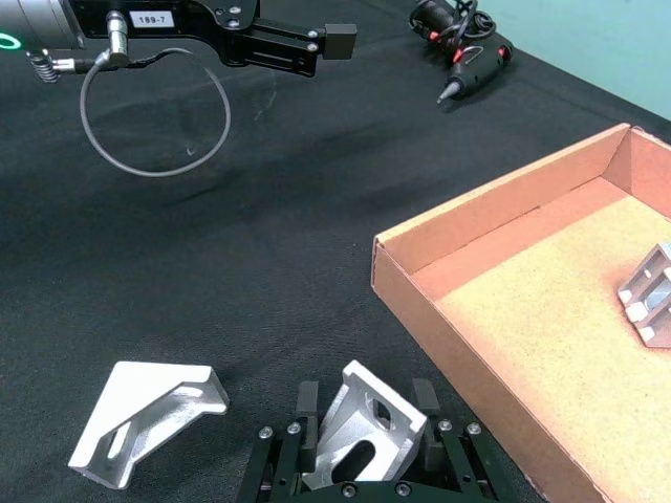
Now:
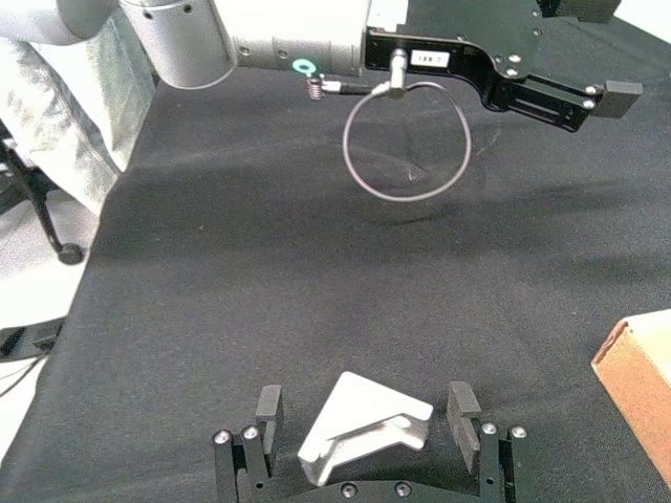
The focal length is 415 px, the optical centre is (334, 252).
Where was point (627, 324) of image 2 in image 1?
[378, 240]
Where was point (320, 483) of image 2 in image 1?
[121, 487]
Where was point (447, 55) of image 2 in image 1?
[169, 13]
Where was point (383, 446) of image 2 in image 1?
[186, 423]
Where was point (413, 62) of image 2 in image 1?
[136, 25]
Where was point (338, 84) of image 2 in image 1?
[71, 61]
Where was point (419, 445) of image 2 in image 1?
[223, 408]
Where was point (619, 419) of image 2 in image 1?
[397, 325]
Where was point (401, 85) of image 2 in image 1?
[121, 50]
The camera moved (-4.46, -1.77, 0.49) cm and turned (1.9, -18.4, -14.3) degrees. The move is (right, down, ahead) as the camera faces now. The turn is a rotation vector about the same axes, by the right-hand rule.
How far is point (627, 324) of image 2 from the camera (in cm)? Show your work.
Same point in image 1: (378, 240)
Lens distortion: small
With the camera's turn undone = (378, 240) rotated by (-1.9, 18.4, 14.3) degrees = (521, 283)
Shift in x = 521 − 627 = -106 px
Pixels from centre = 521 − 334 = 187 px
Depth = (focal length × move right − pixels from centre × move ahead) ÷ shift = (415 × (-4.46) − 187 × 0.49) ÷ (-106) = (-1850.9 − 91.63) ÷ (-106) = -1942.53 ÷ (-106) = 18.3 cm
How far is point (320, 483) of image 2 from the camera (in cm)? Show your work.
Same point in image 1: (121, 487)
Lens distortion: small
With the camera's turn undone = (121, 487) rotated by (-1.9, 18.4, 14.3) degrees = (221, 438)
Shift in x = 221 − 320 = -99 px
Pixels from centre = 221 − 334 = -113 px
Depth = (focal length × move right − pixels from centre × move ahead) ÷ shift = (415 × (-4.46) − (-113) × 0.49) ÷ (-99) = (-1850.9 − (-55.37)) ÷ (-99) = -1795.53 ÷ (-99) = 18.1 cm
